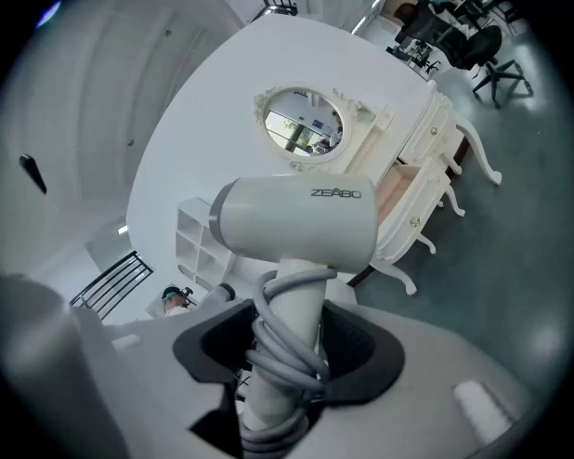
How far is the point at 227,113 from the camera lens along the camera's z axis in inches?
33.27

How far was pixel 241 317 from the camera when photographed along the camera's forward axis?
0.256 ft

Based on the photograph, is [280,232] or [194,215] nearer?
[280,232]

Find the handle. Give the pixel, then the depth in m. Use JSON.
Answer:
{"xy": [307, 304], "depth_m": 0.084}

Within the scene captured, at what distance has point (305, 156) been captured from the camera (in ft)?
2.83

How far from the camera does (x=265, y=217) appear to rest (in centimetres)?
8.8

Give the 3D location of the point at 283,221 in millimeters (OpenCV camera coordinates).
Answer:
(-2, -5, 85)

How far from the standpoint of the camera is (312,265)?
0.09 meters

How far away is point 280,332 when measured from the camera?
7.3 cm

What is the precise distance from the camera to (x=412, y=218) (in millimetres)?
337

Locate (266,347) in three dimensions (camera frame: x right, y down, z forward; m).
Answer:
(-0.013, 0.076, 0.073)

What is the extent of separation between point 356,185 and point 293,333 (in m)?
0.10

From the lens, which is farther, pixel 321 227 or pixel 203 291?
pixel 203 291

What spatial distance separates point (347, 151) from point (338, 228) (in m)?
0.96

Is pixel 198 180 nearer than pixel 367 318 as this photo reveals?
No

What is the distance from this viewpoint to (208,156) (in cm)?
103.0

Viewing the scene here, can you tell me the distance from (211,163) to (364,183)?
1314 mm

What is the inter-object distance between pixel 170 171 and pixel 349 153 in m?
1.66
